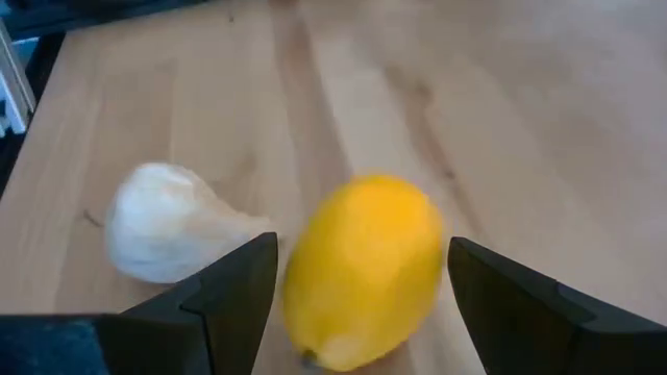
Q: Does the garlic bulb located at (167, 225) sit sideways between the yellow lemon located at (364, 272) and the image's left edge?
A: yes
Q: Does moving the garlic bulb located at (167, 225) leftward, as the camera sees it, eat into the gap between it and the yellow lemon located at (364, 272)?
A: no
